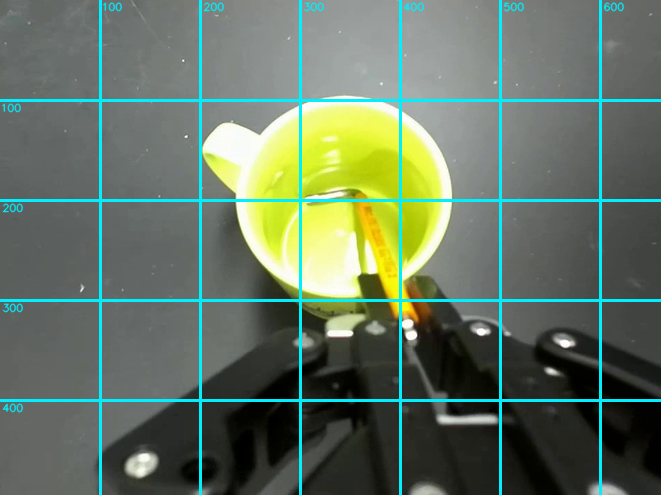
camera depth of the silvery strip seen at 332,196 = 0.295 m
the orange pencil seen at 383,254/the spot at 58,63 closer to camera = the orange pencil seen at 383,254
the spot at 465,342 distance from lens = 0.123 m
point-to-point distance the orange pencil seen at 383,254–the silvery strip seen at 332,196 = 0.106 m
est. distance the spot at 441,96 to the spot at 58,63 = 0.258 m
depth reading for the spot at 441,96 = 0.318 m
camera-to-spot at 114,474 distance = 0.077 m
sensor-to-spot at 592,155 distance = 0.303 m
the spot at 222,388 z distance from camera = 0.102 m
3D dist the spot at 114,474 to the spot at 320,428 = 0.058 m
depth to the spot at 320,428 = 0.125 m
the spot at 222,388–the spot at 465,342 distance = 0.059 m
